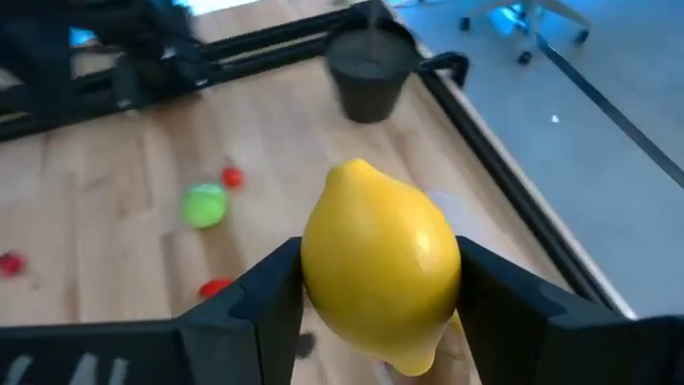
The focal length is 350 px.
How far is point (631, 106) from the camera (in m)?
1.625
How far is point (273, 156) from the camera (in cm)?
45.3
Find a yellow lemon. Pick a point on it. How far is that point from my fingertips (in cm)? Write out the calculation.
Where the fingertips would meet: at (381, 254), depth ≈ 10.9 cm
Yellow lemon: at (381, 257), depth ≈ 8.3 cm
Ahead = object depth − fingertip depth = 8.3 − 10.9 = -2.6 cm
Right of the fingertips ≈ -0.3 cm
Down from the fingertips ≈ -0.4 cm
Distance = √(ahead² + right² + down²) = √((-2.6)² + (-0.3)² + (-0.4)²) = 2.6 cm
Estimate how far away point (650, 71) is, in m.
1.739
